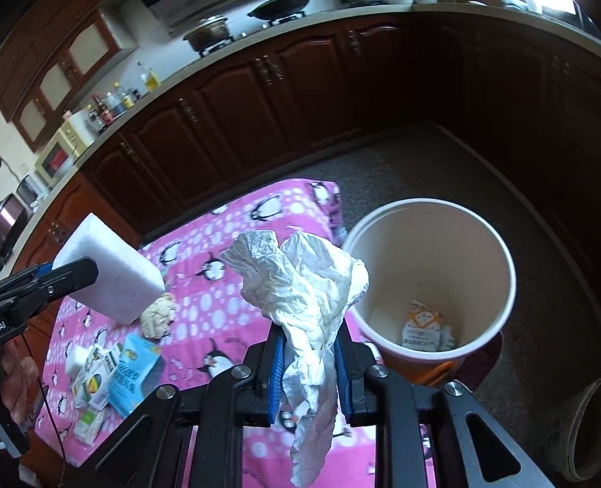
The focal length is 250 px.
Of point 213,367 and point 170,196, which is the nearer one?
point 213,367

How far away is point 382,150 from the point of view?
4.179 feet

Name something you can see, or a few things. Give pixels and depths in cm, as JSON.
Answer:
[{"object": "blue packet", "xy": [134, 374], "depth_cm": 21.8}, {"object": "crumpled white plastic wrapper", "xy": [301, 281], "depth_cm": 10.7}, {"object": "bin", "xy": [499, 240], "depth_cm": 29.0}, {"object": "pink penguin cloth", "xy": [236, 225], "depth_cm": 37.1}, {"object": "crumpled beige wad", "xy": [158, 317], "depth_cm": 27.4}]

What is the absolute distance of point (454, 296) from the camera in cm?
44.5

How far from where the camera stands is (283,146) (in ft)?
4.120

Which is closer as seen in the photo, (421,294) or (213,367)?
(213,367)

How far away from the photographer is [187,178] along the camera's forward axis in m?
1.265

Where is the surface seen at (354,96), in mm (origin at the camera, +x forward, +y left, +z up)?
(1096, -268, 760)

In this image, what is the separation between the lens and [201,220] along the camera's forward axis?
42.4 centimetres

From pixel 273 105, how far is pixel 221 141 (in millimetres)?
322

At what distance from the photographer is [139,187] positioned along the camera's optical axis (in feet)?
3.993

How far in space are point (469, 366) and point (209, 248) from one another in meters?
0.607

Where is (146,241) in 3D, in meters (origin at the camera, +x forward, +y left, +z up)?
(1.471, 1.048, 0.036)

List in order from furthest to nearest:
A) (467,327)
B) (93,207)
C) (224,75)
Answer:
1. (93,207)
2. (224,75)
3. (467,327)

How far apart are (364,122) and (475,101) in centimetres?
61.7

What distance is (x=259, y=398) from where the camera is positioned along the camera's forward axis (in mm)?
68

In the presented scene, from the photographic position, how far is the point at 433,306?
18.52 inches

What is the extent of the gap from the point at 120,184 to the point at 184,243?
120.7 centimetres
